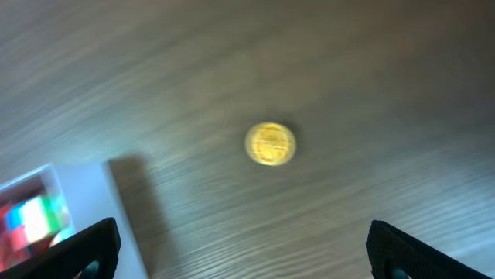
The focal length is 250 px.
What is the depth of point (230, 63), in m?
0.339
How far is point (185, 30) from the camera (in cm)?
35.1
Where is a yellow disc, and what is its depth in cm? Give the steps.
Pixel: (271, 140)
Opposite edges: (270, 122), (270, 164)
Size in pixels = 164 - 122 = 42 px
Actual size ≈ 5.1 cm
Distance from the camera = focal length × actual size / size in pixels = 250 × 5.1 / 42 = 30.4 cm
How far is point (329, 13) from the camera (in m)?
0.322
